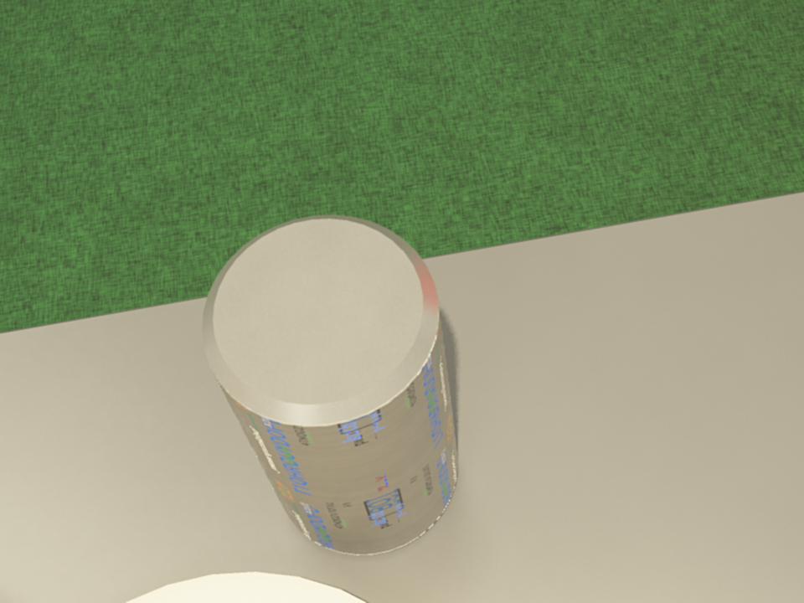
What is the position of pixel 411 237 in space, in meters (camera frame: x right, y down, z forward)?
(0.010, -0.068, 1.259)

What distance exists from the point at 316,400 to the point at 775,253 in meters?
0.228

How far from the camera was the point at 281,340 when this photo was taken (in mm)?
319

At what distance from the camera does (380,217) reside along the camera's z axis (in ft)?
4.183

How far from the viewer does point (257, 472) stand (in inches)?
17.02

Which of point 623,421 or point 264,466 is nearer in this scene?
point 264,466

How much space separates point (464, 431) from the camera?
0.433 m

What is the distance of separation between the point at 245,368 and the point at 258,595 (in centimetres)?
11.4

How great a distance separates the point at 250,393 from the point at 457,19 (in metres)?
1.152

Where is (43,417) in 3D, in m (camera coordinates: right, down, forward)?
(-0.137, 0.044, 0.451)

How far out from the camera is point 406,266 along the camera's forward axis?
327mm

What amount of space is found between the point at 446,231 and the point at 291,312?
0.942 meters

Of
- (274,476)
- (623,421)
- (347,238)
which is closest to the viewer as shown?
(347,238)

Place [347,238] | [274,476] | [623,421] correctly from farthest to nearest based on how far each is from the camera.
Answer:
[623,421]
[274,476]
[347,238]

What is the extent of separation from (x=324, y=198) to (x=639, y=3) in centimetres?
44.6

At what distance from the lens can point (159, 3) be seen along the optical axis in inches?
57.36

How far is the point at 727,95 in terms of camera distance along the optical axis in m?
1.314

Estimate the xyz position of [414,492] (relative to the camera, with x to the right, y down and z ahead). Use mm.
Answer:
(4, 60, 375)

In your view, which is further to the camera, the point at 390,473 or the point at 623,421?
the point at 623,421

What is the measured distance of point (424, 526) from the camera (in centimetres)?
40.6

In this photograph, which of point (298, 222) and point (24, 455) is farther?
point (24, 455)

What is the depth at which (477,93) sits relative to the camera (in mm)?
1346

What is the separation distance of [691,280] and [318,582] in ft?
0.595
